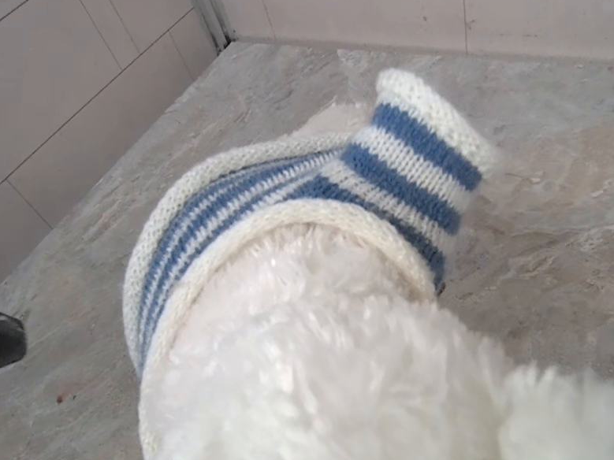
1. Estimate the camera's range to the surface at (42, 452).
18 inches
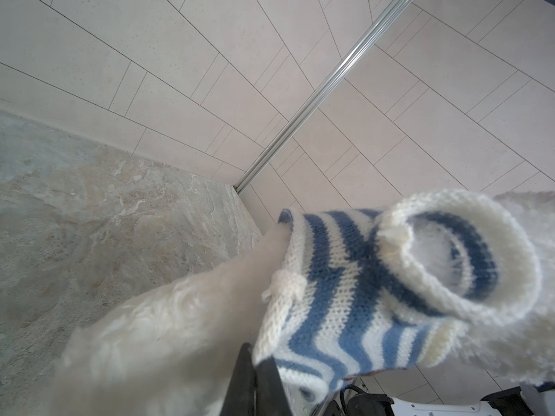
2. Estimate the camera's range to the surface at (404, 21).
32 inches
